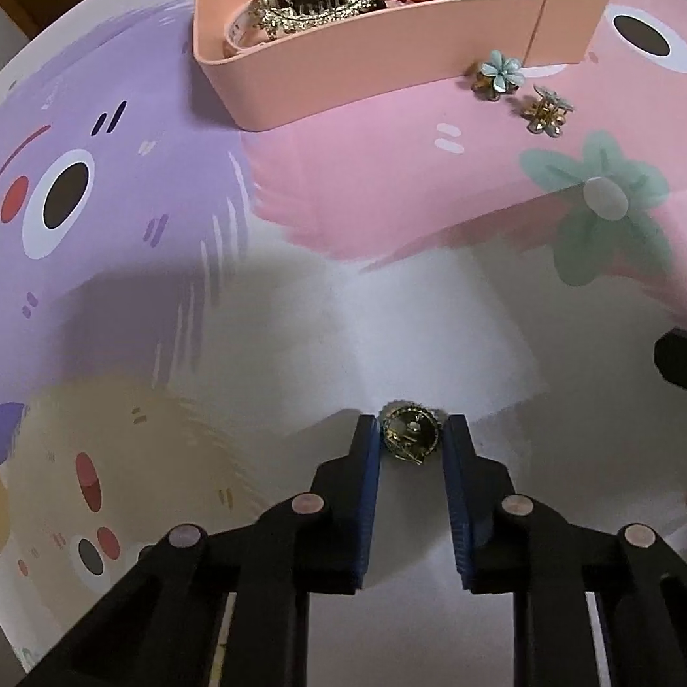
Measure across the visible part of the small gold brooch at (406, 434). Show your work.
Actual size ≈ 1.9 cm
Endpoints: (400, 458), (416, 404)
Size in pixels = √((416 − 400)² + (458 − 404)²) = 56 px
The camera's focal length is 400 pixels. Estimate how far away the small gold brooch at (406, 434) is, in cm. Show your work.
Distance from the camera = focal length × actual size / size in pixels = 400 × 1.9 / 56 = 13.6 cm
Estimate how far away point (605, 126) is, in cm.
15.5
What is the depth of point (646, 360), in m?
0.134
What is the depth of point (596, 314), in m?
0.137
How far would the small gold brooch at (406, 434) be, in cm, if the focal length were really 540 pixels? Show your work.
Distance from the camera = focal length × actual size / size in pixels = 540 × 1.9 / 56 = 18.3 cm
